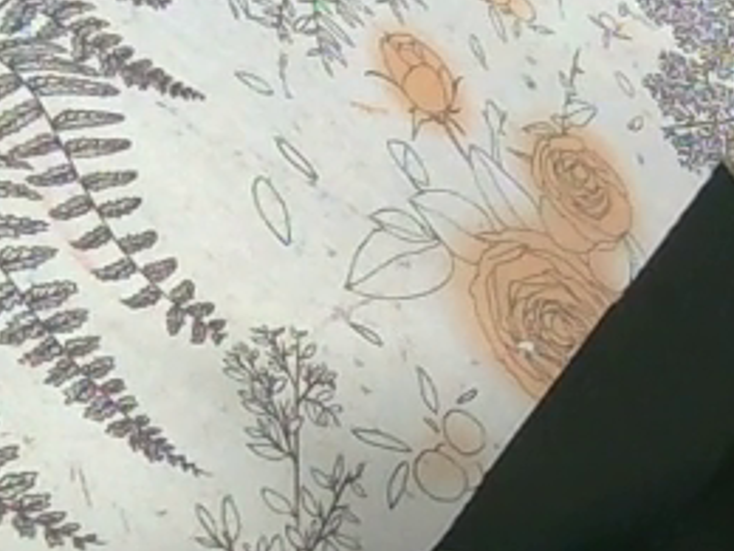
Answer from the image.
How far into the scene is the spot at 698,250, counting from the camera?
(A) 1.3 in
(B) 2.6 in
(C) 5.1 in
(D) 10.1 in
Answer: (C) 5.1 in
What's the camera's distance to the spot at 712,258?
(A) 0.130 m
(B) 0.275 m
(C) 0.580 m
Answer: (A) 0.130 m
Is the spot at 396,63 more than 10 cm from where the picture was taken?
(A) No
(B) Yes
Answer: (B) Yes
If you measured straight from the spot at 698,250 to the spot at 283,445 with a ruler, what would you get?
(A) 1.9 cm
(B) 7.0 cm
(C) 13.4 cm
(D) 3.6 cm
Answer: (B) 7.0 cm
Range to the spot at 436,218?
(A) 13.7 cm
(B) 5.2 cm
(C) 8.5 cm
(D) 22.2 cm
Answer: (D) 22.2 cm
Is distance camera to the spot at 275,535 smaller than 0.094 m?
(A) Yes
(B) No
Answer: (B) No
